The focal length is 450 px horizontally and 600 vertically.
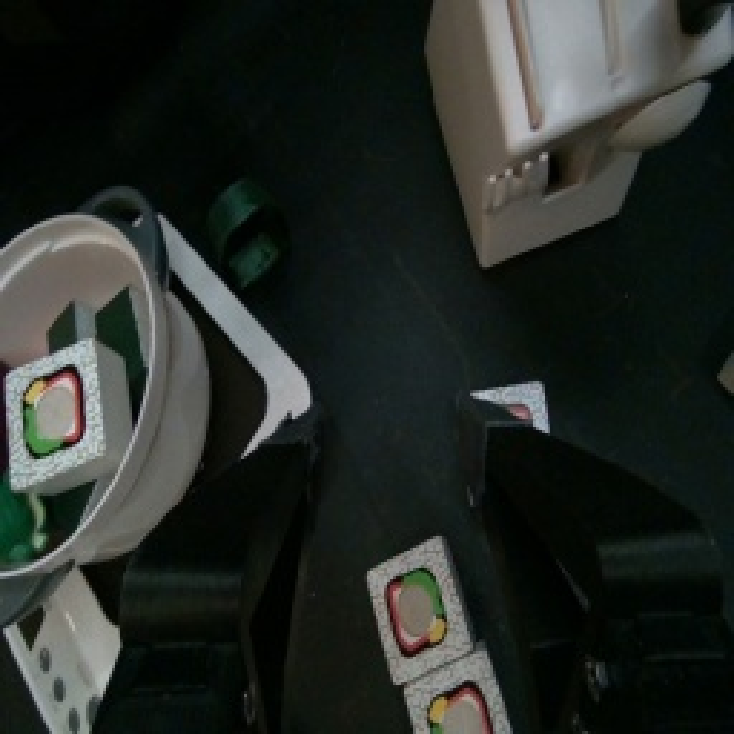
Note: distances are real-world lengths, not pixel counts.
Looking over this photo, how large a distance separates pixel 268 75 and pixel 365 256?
0.124 meters

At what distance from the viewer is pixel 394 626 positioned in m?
0.189

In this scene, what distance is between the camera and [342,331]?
24.0cm

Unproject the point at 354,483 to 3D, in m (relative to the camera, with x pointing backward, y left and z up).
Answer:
(-0.221, 0.008, -0.044)

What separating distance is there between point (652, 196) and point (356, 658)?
221 mm

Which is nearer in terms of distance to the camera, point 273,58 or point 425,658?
point 425,658

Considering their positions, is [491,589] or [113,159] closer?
[491,589]

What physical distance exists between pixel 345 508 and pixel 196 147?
7.83 inches

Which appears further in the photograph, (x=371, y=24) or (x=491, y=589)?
(x=371, y=24)

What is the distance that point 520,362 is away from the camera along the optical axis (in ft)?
0.716

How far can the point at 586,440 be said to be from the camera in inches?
8.03

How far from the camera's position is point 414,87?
0.876ft

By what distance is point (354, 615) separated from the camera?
208mm

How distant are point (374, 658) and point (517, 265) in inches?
6.23

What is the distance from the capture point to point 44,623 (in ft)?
0.717

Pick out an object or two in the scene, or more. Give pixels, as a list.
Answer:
- green ring (245, 230)
- white pot (130, 288)

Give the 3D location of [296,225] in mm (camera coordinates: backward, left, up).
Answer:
(-260, 42, 60)

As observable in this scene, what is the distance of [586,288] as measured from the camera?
0.220 meters
